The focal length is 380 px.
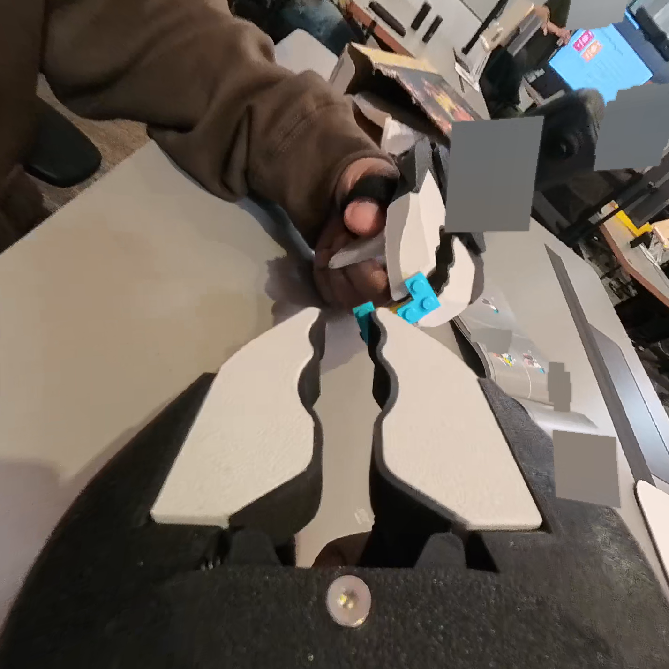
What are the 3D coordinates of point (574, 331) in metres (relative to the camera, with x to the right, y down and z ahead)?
(0.360, -0.005, 0.550)

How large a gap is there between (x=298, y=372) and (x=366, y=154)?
213 mm

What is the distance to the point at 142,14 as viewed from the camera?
0.253 meters

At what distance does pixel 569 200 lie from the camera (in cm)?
204.6

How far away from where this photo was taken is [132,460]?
7.3 cm

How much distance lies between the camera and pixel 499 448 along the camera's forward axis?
0.249ft

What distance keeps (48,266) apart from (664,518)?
57.4 centimetres

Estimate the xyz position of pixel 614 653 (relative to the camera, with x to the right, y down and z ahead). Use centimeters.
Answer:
(3.6, 4.1, 4.7)

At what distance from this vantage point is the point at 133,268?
0.221 meters

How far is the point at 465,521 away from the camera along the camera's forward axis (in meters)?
0.063

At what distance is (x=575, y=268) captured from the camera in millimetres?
746

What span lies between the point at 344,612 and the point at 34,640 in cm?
4.0

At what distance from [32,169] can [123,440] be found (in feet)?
0.990

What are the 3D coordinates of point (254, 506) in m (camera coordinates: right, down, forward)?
(-0.014, 0.030, 0.066)

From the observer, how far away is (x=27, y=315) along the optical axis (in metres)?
0.179

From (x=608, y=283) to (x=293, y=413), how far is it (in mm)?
5421

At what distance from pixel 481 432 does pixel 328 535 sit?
0.484 feet

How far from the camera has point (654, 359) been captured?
3.519 meters
